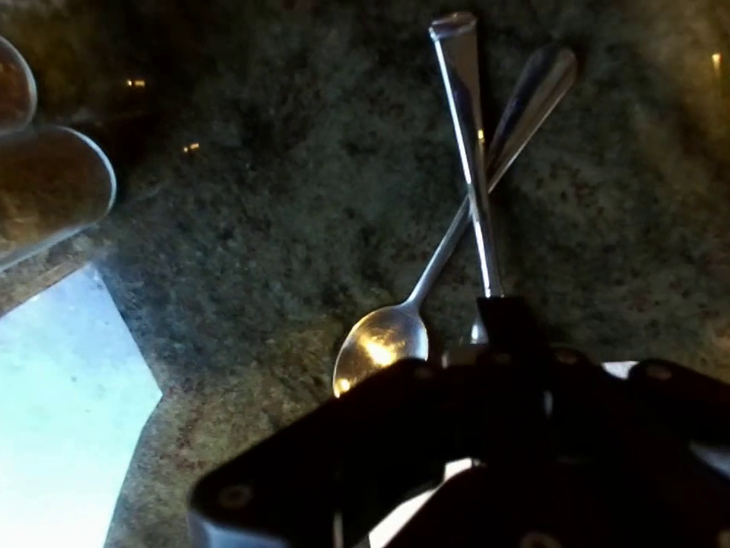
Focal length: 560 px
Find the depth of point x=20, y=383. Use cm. Around 29.1 cm.
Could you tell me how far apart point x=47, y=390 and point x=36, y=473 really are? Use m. Around 0.055 m.
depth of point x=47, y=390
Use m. Around 0.291 m.
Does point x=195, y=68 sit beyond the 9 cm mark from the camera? Yes.
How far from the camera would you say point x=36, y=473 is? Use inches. Around 12.2 in.
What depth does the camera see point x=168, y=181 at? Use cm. Around 24.5 cm.
